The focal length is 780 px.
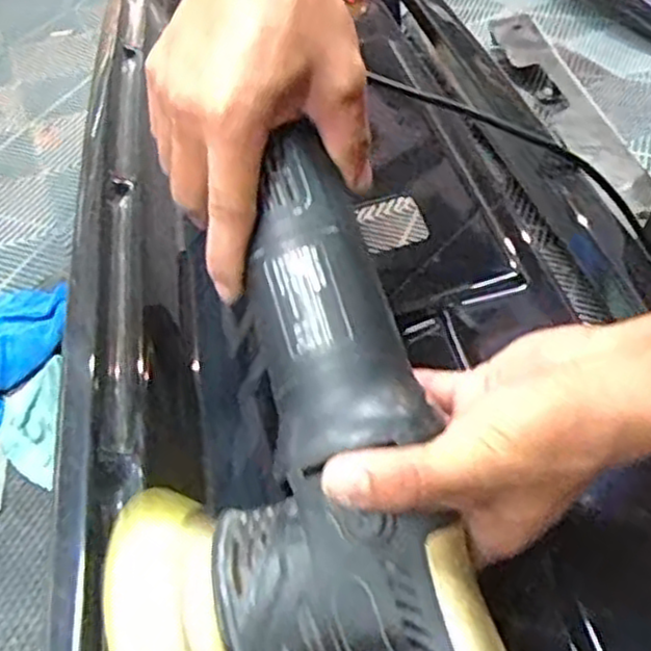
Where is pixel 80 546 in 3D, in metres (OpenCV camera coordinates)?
(-0.113, 0.100, 0.373)

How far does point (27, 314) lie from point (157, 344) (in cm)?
67.9

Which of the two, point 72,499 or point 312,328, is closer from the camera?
point 312,328

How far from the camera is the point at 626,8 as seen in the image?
180.4 centimetres

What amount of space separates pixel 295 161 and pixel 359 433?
0.125 metres

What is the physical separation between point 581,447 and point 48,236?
1.126m

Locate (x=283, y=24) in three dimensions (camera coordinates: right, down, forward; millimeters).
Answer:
(-18, -129, 321)

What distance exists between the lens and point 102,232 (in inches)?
21.36

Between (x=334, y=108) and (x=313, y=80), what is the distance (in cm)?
1.6

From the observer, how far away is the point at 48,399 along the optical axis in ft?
3.248

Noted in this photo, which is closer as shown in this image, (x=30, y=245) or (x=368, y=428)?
(x=368, y=428)

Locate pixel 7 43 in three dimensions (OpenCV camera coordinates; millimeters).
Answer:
(-734, -652, 1727)

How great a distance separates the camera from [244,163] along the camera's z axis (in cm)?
33.1

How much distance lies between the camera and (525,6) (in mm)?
1937

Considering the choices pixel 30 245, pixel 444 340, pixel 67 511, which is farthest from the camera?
pixel 30 245

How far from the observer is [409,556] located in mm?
316

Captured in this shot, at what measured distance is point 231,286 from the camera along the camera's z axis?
355mm

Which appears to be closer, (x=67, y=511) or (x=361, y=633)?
(x=361, y=633)

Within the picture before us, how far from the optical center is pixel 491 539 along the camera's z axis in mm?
339

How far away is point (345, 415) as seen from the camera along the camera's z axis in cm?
33.7

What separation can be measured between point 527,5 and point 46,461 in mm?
1624

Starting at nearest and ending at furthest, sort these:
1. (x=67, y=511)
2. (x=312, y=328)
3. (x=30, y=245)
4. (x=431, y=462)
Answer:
(x=431, y=462), (x=312, y=328), (x=67, y=511), (x=30, y=245)
